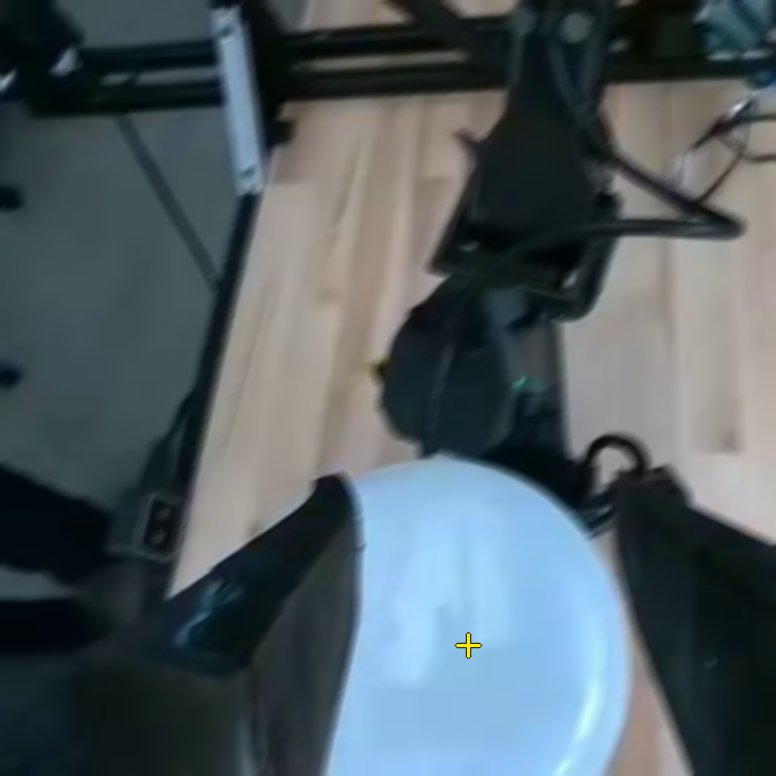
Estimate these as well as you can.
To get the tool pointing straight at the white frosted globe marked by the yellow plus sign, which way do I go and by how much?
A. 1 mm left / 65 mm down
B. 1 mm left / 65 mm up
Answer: A
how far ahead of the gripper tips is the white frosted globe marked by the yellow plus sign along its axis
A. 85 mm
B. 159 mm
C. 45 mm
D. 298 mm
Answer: C
